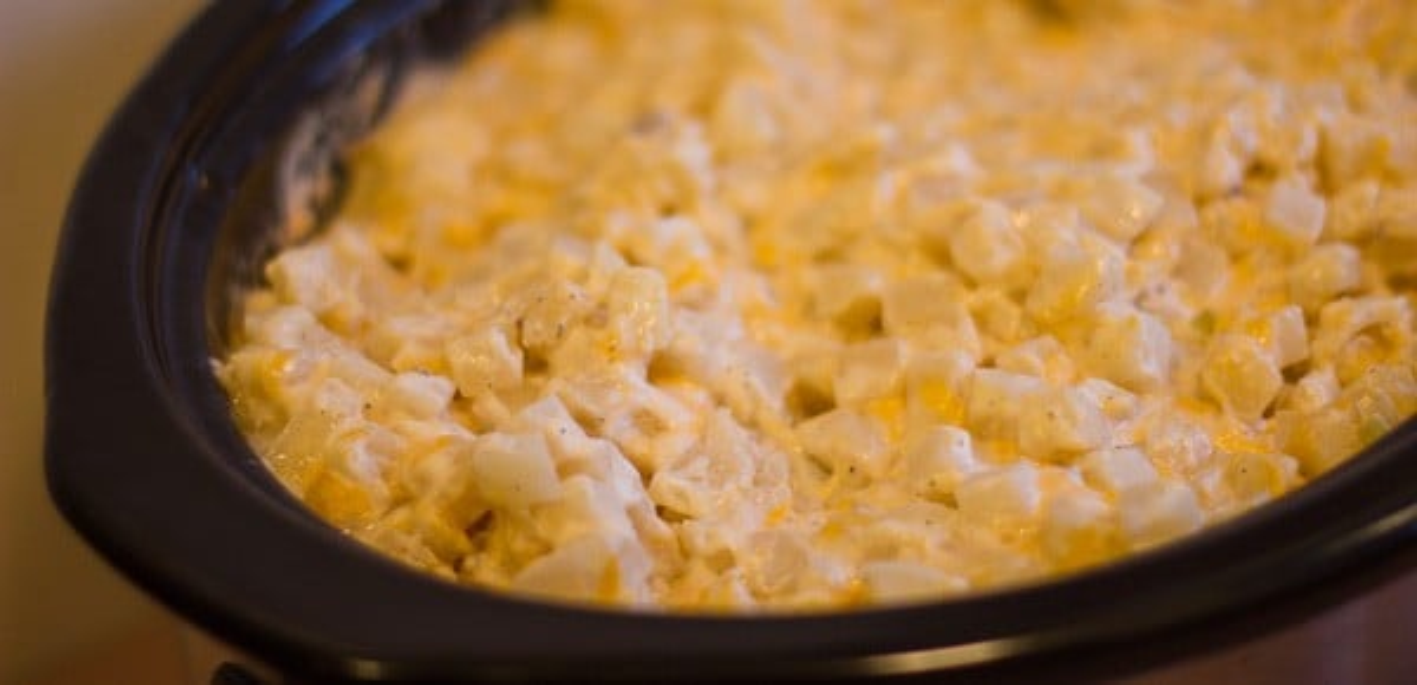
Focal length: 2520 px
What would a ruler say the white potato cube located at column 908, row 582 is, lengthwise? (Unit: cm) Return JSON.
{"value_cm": 1.3}
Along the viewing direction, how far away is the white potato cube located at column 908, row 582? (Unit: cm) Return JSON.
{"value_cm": 31.3}
